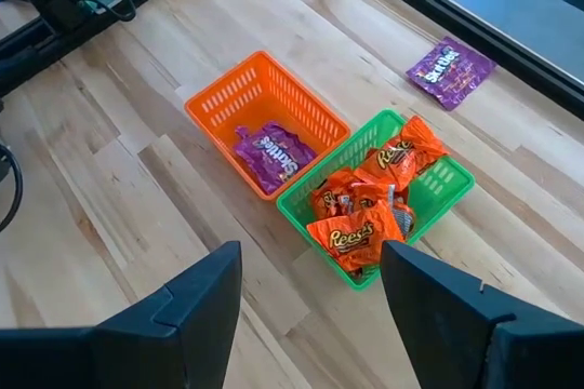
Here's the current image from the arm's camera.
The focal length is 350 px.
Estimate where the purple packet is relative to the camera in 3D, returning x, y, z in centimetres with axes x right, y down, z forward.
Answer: -1.1, -4.8, 39.1
